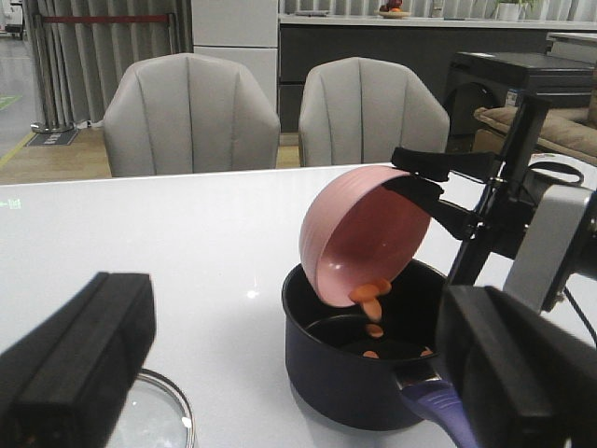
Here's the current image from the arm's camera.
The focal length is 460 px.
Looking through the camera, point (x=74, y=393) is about 0.06 m away.
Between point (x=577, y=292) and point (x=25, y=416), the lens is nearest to point (x=25, y=416).
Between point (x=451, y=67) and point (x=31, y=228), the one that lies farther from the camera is point (x=451, y=67).
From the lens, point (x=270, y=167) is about 1.33 m away.
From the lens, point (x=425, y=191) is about 0.35 m away.
